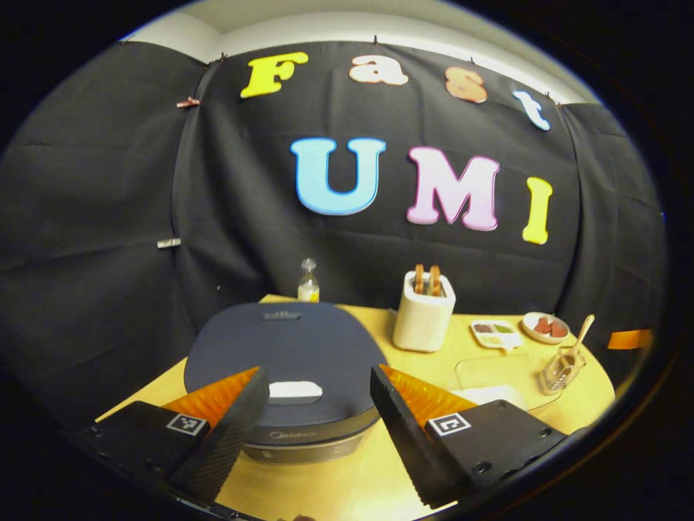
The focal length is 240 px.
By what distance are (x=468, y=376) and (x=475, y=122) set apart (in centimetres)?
94.9

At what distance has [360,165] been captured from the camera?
74.8 cm

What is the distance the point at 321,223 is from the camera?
802 millimetres

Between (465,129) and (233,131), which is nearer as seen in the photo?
(465,129)

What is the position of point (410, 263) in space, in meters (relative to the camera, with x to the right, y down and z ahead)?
(0.224, 0.012, 0.795)

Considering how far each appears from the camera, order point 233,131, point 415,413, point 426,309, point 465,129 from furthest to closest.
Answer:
point 233,131 > point 465,129 > point 426,309 > point 415,413

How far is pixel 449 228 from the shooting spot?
2.461 feet

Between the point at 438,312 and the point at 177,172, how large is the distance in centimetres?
109.3

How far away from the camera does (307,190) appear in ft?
2.570

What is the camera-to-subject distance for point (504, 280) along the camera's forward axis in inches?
29.02

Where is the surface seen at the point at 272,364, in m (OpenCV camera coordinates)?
(-0.074, 0.121, 0.205)

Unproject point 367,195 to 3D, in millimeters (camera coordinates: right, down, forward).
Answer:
(75, -256, 767)

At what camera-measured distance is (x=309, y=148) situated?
75.1 cm

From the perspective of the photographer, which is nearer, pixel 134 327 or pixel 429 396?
pixel 429 396

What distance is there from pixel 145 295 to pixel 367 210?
90.0 cm

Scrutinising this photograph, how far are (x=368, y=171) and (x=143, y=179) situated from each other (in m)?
0.838

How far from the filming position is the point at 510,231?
2.251ft

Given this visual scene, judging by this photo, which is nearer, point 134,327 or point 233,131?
point 134,327

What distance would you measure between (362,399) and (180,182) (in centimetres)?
103.4

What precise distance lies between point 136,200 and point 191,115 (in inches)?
21.41

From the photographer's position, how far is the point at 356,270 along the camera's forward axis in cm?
82.1

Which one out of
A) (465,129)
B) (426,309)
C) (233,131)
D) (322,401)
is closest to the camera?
(322,401)

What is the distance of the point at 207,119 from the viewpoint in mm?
701
